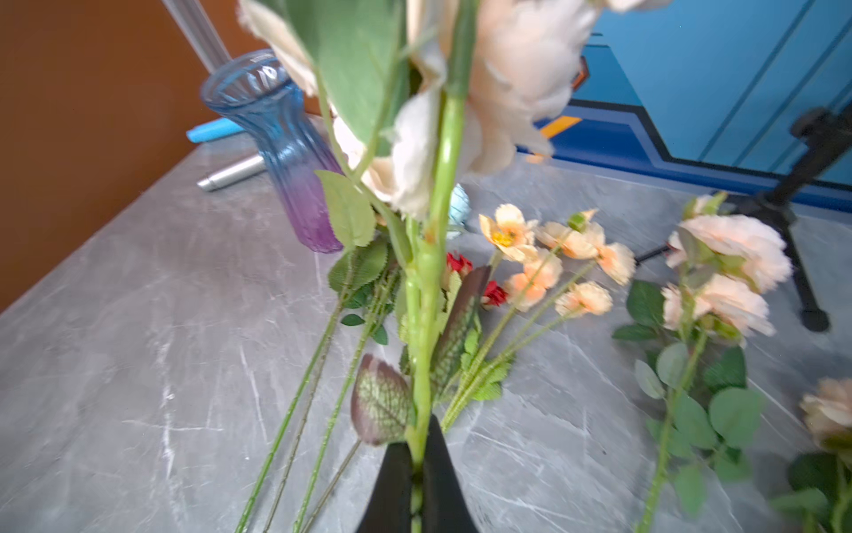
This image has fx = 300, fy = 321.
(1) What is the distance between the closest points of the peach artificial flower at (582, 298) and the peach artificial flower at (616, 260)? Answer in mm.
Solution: 35 mm
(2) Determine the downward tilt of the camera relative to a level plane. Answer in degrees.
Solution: 56°
